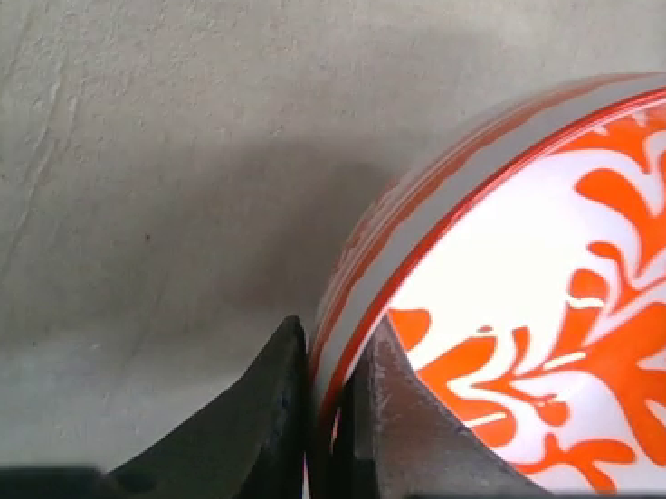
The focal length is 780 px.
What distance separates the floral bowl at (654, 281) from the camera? about 172 mm
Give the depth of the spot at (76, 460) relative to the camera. about 164 mm
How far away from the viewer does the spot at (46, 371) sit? about 152 mm
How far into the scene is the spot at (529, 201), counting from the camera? about 162 mm
